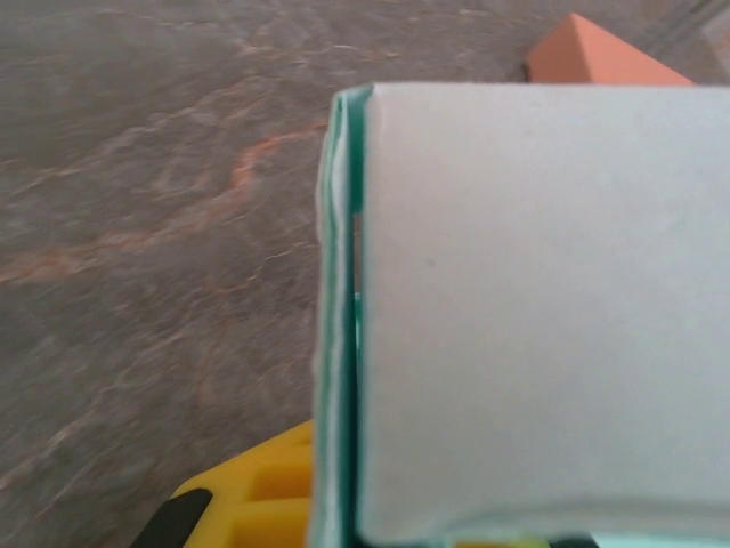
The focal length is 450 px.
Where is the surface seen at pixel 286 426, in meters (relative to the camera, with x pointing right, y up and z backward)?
(-0.025, -0.052, -0.153)

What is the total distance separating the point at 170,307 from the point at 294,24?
15.8 cm

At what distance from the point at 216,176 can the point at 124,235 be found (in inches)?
1.64

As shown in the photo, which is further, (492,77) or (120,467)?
(492,77)

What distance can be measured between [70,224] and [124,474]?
7.9 centimetres

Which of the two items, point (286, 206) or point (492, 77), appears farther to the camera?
point (492, 77)

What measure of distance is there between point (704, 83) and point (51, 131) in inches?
24.70

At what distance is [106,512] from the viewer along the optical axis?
0.400 feet

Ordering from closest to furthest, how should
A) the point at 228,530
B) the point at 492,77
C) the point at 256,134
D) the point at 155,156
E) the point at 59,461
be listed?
1. the point at 228,530
2. the point at 59,461
3. the point at 155,156
4. the point at 256,134
5. the point at 492,77

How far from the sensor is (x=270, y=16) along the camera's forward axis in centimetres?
21.7

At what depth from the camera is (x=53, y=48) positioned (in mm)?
160

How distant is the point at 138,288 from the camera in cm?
14.6

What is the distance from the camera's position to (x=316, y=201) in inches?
7.44

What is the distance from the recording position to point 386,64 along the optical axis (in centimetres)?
24.7

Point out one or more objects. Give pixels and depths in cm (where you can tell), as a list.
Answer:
- pale box panel (536, 308)
- orange block (605, 57): 28.6 cm

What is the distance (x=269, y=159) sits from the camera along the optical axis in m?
0.188

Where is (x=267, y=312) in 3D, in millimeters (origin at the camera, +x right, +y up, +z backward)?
(-34, -14, -164)

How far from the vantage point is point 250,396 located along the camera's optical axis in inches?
5.94
